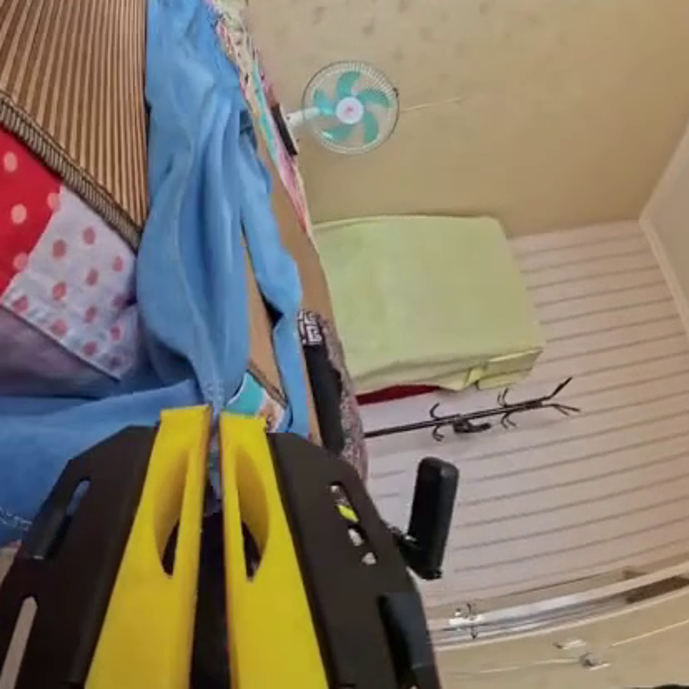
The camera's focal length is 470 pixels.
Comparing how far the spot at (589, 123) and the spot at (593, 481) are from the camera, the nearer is the spot at (589, 123).
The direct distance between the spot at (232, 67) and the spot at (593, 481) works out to 3.33 meters.
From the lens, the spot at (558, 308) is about 3.53 meters away.
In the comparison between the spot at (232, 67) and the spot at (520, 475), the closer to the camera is the spot at (232, 67).
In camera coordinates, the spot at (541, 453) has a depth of 3.21 meters.
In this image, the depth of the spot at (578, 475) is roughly 3.16 meters.
